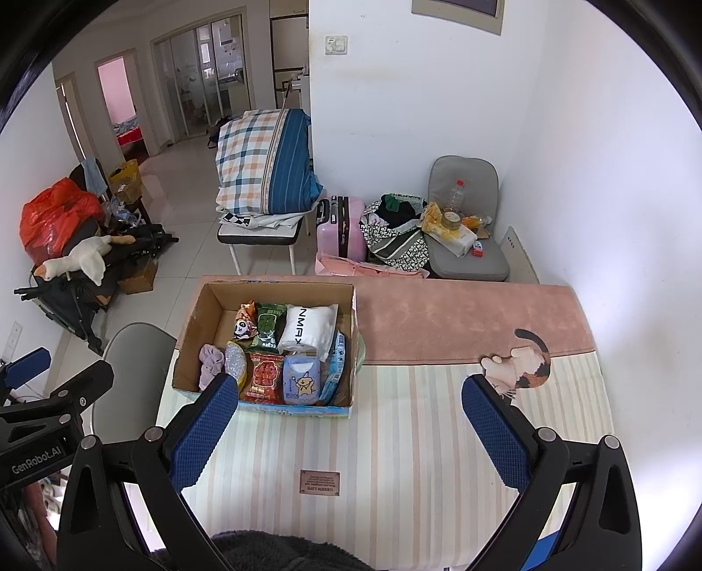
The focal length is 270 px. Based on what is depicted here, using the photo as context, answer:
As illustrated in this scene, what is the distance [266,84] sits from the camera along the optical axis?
269.3 centimetres

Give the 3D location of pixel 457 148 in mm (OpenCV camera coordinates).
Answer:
(515, -703, 1065)

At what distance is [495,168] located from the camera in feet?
3.624

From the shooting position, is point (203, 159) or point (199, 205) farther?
point (203, 159)

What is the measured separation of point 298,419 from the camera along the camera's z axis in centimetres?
48.9

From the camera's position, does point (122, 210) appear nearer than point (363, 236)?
No

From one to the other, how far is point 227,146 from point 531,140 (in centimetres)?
145.2

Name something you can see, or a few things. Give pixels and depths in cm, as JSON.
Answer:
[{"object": "white pack", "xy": [307, 332], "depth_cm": 53.0}, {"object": "box", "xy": [189, 347], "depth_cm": 47.1}]

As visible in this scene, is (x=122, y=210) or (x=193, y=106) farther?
(x=193, y=106)

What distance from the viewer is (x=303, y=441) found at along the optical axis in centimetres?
46.4

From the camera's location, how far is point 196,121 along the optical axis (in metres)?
3.276

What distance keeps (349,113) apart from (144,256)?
5.537ft

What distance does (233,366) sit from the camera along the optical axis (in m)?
0.500

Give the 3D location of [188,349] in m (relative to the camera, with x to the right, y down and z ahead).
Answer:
(-0.319, 0.104, 0.466)

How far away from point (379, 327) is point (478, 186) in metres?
0.991

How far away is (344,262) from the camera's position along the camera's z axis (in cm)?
124.1

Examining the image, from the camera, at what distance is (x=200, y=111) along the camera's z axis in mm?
3125

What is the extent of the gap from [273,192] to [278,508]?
3.910 ft
